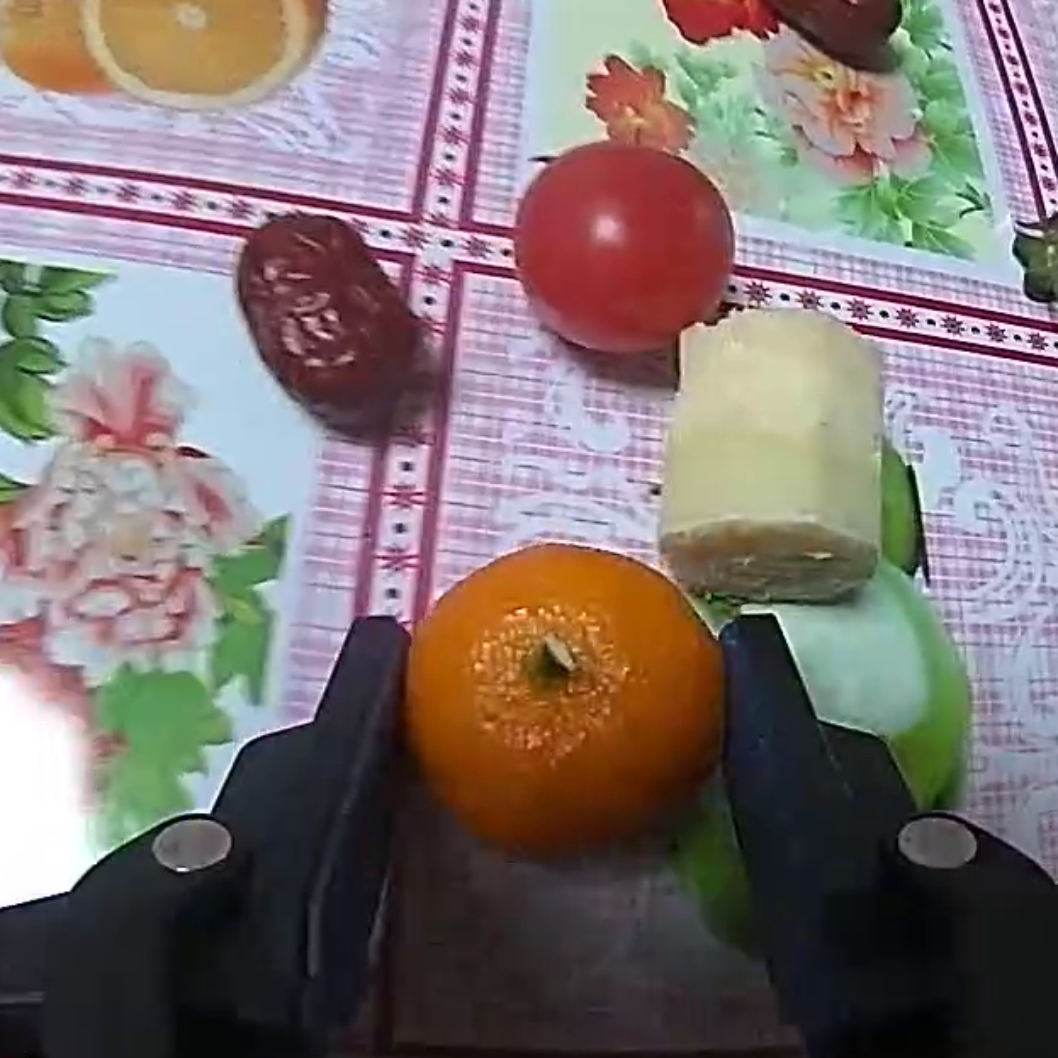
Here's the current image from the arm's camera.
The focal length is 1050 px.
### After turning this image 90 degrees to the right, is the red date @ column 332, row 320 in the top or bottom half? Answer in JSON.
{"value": "top"}

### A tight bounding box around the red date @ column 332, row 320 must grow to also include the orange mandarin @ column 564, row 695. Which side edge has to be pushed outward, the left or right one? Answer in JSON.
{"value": "right"}

